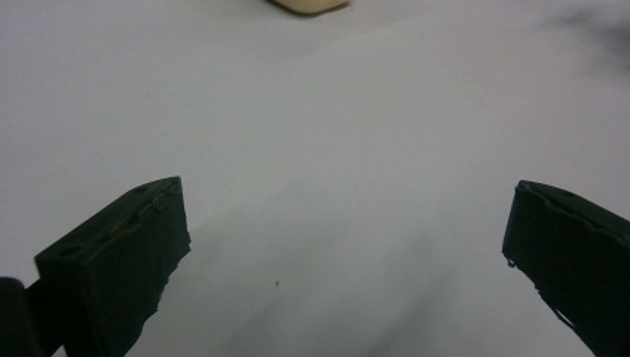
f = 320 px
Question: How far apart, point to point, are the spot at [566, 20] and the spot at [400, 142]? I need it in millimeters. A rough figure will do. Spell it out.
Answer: Three hundred twelve millimetres.

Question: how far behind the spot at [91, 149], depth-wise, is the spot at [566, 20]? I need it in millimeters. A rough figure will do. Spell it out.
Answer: One hundred eighty-five millimetres.

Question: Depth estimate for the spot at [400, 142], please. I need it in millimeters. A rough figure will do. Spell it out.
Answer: One hundred ninety-one millimetres.

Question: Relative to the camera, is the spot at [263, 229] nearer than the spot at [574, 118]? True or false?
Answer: True.

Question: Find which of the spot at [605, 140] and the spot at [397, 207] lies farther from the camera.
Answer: The spot at [605, 140].

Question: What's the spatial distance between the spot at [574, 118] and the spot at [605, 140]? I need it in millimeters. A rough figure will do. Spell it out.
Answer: Twenty-four millimetres.

